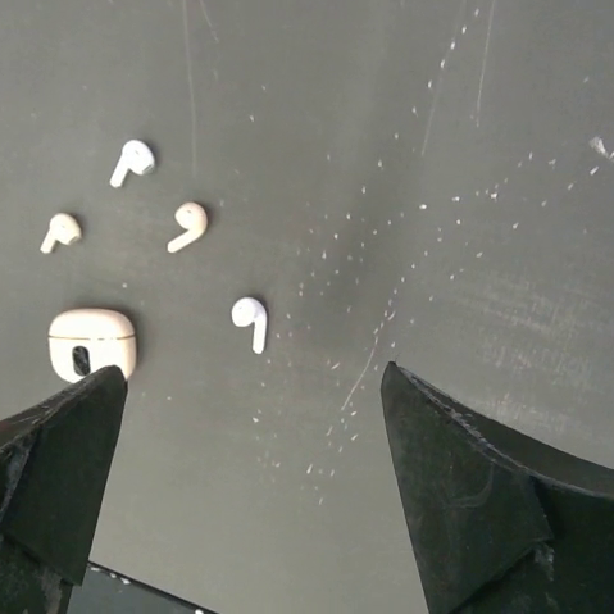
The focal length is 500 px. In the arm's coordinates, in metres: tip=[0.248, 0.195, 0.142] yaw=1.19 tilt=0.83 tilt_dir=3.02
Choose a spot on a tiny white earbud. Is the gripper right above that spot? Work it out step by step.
Tiny white earbud: at (135, 159)
Going straight down, the gripper lands at: (321, 329)
Gap right in the picture ≈ -0.103 m
Gap up in the picture ≈ 0.092 m
Picture right, in the arm's axes = (cos(yaw), sin(yaw)) = (cos(1.19), sin(1.19)) = (0.372, 0.928)
Picture up, in the arm's axes = (-sin(yaw), cos(yaw)) = (-0.928, 0.372)
Move = gap right · picture right + gap up · picture up = -0.103 · (0.372, 0.928) + 0.092 · (-0.928, 0.372) = (-0.124, -0.061) m
Target = tip + move = (0.248, 0.195) + (-0.124, -0.061) = (0.124, 0.134) m
Length of the move = √((-0.124)² + (-0.061)²) = 0.138 m
Lined up (within 0.02 m)? 0.138 ≥ 0.02, so no
